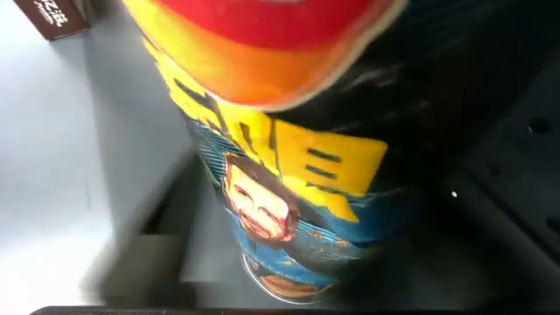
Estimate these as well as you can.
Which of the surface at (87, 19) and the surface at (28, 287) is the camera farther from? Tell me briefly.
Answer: The surface at (87, 19) is the farther one.
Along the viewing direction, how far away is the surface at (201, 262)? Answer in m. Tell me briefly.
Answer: About 0.18 metres.
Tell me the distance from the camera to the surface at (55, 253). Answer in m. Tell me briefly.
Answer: Roughly 0.19 metres.
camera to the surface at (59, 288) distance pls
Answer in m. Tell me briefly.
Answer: Roughly 0.18 metres from the viewpoint.
